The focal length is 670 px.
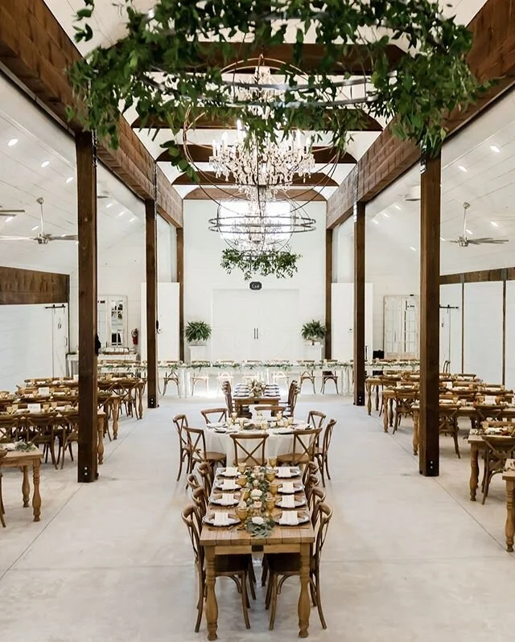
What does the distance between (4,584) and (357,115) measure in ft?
15.7

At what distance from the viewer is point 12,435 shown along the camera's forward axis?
32.6ft

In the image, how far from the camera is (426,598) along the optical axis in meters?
5.32

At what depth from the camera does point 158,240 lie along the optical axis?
62.7 ft

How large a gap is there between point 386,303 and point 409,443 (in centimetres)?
969

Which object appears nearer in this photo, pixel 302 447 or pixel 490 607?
pixel 490 607

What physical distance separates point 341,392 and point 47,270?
823cm

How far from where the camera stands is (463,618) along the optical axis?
4988 mm

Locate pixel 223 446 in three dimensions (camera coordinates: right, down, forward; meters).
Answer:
(-0.44, 1.61, 8.60)

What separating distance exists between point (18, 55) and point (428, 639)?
18.4 feet

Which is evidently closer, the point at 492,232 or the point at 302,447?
the point at 302,447

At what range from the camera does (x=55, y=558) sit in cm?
623

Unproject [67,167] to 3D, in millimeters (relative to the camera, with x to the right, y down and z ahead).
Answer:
(-3052, -2458, 10805)

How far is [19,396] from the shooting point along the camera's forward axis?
37.9 ft

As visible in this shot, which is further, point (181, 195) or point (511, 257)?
point (181, 195)

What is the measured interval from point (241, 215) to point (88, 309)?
2895mm

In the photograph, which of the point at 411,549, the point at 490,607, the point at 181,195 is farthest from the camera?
the point at 181,195

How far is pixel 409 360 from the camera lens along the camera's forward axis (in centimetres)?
1803

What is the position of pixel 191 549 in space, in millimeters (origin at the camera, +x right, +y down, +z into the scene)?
(-637, 2188, 6461)

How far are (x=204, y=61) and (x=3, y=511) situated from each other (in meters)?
6.20

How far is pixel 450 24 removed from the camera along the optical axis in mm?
2398

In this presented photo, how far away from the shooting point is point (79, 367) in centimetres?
875

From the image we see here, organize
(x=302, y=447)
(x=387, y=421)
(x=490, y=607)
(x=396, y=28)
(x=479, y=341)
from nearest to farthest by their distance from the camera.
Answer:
(x=396, y=28) → (x=490, y=607) → (x=302, y=447) → (x=387, y=421) → (x=479, y=341)
